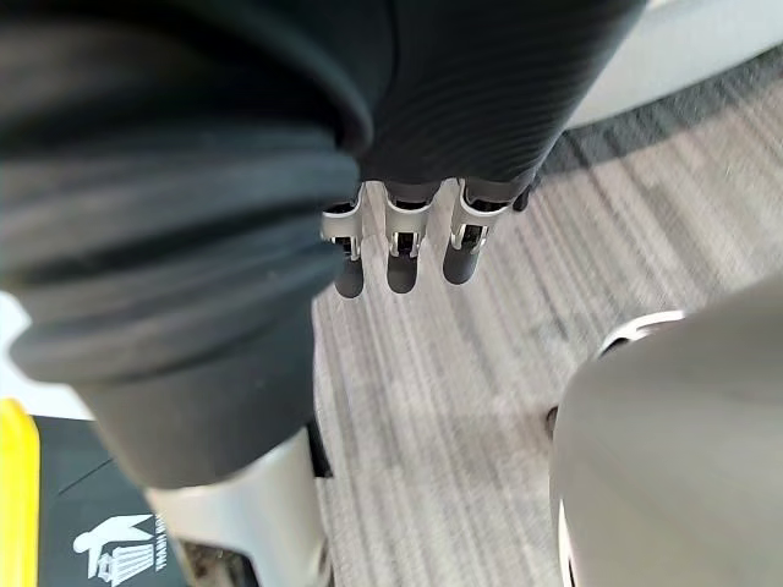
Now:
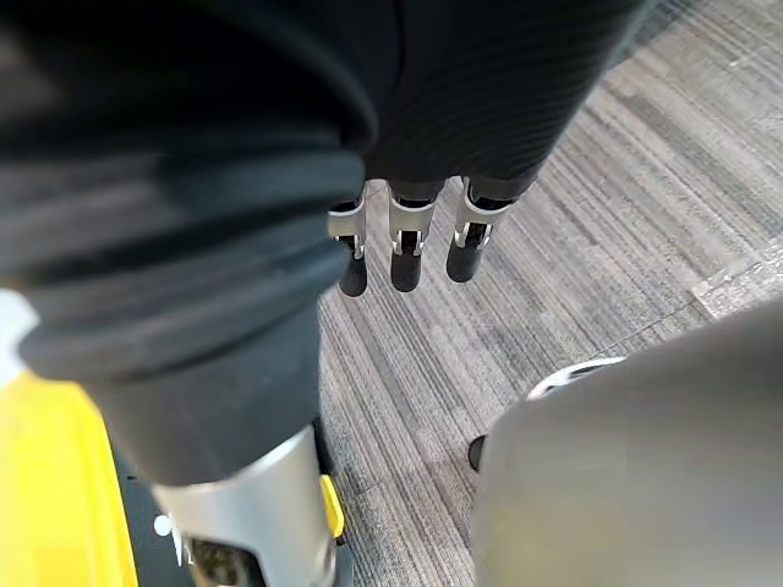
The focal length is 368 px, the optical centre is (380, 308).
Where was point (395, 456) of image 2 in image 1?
[333, 490]
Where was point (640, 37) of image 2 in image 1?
[686, 115]
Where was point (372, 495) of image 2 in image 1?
hidden
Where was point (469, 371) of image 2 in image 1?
[414, 432]
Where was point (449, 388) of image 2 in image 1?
[393, 442]
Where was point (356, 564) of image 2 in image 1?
hidden
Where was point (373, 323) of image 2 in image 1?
[344, 360]
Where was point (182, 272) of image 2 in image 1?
on the gripper
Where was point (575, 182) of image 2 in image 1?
[565, 269]
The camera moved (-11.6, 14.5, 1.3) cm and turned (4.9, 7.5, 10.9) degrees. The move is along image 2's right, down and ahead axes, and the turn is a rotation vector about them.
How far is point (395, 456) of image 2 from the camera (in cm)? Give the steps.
Same point in image 1: (333, 490)
Lens distortion: small
Corrected for the turn = (333, 490) rotated by (-4.9, -7.5, -10.9) degrees = (321, 546)
Parallax in y = 546 − 456 = 90 px
Pixels from centre = 546 − 308 = 238 px
Depth = (focal length × move down − pixels from centre × move ahead) ÷ parallax = (368 × 14.5 − 238 × 1.3) ÷ 90 = (5336 − 309.4) ÷ 90 = 5026.6 ÷ 90 = 55.9 cm
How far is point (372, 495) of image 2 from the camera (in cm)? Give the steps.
Same point in image 1: hidden, so can't triangulate
Depth by eye ≈ 55.8 cm
